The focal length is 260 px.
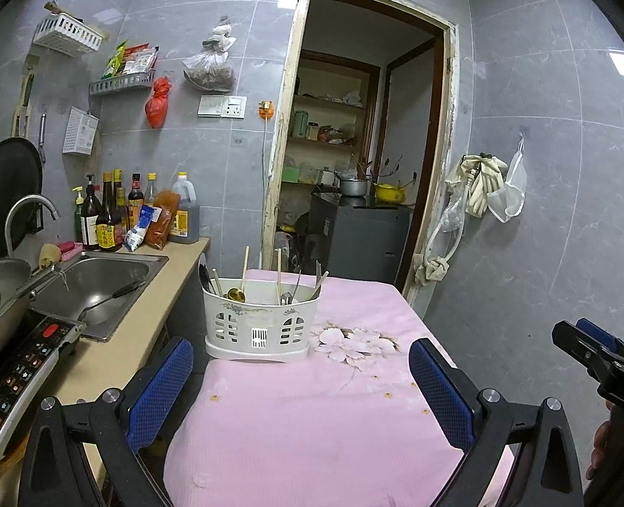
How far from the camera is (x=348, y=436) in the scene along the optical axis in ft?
0.97

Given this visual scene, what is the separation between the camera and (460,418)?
2.41 inches

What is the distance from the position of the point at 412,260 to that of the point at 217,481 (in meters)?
1.20

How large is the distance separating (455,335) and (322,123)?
198.7cm

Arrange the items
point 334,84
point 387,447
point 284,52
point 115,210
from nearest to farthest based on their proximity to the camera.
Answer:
point 387,447
point 115,210
point 284,52
point 334,84

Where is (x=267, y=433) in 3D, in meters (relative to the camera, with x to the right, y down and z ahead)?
(-0.057, 0.238, 0.287)

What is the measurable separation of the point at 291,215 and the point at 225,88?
60.73 inches

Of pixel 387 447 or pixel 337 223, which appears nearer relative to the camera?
pixel 387 447

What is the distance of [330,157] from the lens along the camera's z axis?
7.455 feet

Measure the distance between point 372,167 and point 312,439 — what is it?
2201 mm

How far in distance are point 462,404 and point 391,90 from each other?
7.589 feet

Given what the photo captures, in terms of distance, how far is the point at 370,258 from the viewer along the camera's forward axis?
1.56 meters

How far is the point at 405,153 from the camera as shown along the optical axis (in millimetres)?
1644

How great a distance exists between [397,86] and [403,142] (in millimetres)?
538

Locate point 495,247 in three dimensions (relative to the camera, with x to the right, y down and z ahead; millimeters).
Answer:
(724, -30, 851)

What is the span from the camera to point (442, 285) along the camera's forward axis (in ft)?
3.82

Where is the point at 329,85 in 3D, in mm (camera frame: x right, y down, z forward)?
(169, -1532, 2034)

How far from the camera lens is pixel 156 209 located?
0.78 m

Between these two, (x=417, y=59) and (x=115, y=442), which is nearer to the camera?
(x=115, y=442)

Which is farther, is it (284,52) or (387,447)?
(284,52)

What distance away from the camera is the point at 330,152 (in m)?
2.26

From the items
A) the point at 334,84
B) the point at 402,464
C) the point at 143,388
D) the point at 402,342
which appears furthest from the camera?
the point at 334,84

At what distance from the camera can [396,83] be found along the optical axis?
1708 millimetres
